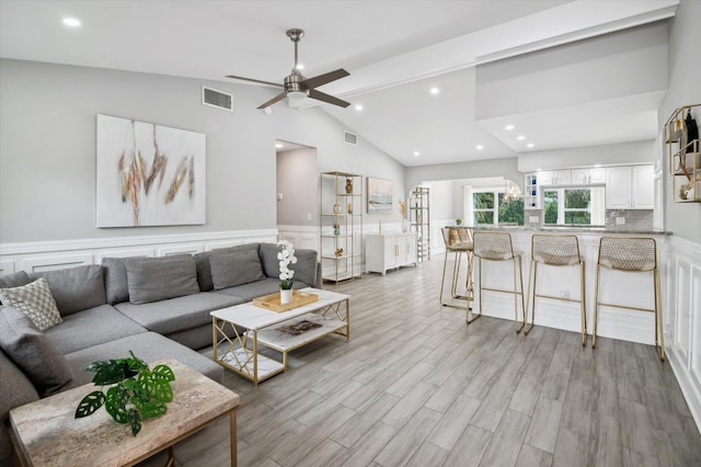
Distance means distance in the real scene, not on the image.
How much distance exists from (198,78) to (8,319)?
3553mm

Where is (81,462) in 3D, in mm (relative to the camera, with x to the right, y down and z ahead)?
(-872, 741, 1146)

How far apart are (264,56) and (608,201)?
6.30m

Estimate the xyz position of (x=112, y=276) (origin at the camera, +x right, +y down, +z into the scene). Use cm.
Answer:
(-228, 41, 338)

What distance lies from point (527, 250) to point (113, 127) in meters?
4.78

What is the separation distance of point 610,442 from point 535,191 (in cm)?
612

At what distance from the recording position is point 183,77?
4371 mm

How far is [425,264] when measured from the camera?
29.0ft

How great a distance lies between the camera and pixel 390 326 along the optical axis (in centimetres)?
403

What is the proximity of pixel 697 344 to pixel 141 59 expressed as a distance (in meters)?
5.21

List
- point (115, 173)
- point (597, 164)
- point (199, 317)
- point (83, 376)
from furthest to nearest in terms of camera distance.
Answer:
point (597, 164), point (115, 173), point (199, 317), point (83, 376)

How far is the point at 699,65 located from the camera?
2275 mm

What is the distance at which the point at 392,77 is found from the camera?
15.0 feet

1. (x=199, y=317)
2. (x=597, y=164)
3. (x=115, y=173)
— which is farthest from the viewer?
(x=597, y=164)

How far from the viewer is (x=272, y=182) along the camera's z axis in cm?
555

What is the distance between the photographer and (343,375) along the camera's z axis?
2.83m

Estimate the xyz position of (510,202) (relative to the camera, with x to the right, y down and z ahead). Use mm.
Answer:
(4971, -967, 10938)

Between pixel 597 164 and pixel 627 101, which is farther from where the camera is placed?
pixel 597 164

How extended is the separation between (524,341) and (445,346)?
841 mm

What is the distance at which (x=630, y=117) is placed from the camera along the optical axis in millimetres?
4418

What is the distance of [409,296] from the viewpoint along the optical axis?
5453mm

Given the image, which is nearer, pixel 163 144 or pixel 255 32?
pixel 255 32

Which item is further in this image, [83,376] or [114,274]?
[114,274]
